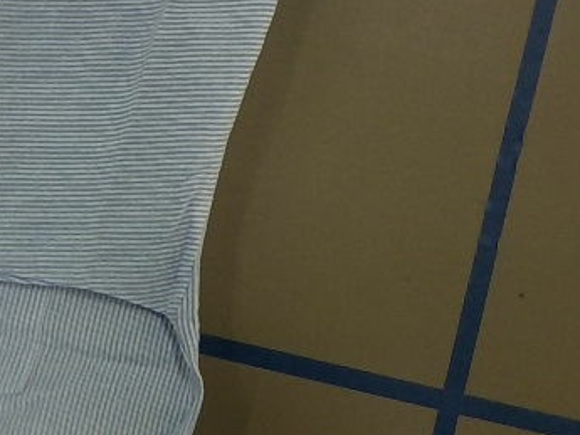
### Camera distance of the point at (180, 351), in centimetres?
36.7 cm

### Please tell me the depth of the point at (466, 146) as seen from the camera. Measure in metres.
0.376 m

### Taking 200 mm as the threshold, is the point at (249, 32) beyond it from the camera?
Yes

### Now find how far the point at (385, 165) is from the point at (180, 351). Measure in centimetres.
13.1 cm

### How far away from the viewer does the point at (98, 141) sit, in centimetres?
35.8 cm

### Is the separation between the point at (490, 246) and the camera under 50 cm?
Yes

